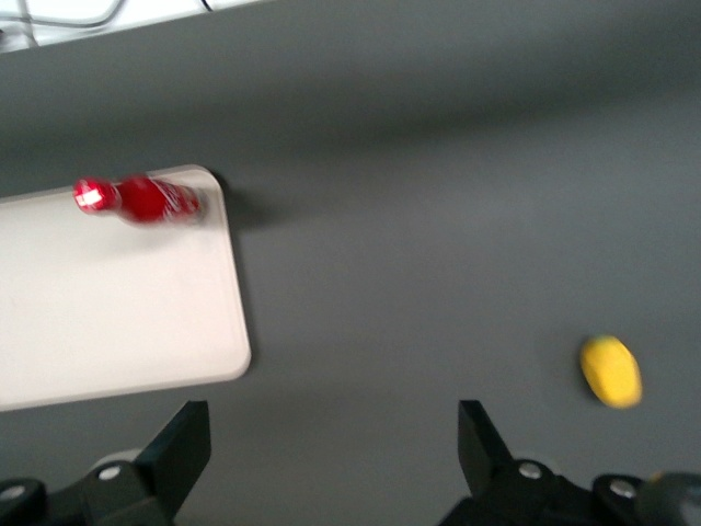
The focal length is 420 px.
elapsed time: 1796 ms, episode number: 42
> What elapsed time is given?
1796 ms
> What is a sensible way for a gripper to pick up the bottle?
Gently, around its body
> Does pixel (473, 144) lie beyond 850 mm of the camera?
no
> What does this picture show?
A grey surface holds a pale tray with a red bottle on it and a separate yellow oval object, with black gripper parts at the bottom edge.
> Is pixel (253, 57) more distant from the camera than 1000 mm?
no
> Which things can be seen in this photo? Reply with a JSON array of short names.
["red bottle", "white tray", "yellow oval object", "black gripper parts", "grey surface"]
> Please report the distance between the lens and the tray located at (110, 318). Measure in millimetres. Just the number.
551
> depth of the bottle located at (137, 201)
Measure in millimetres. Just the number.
393
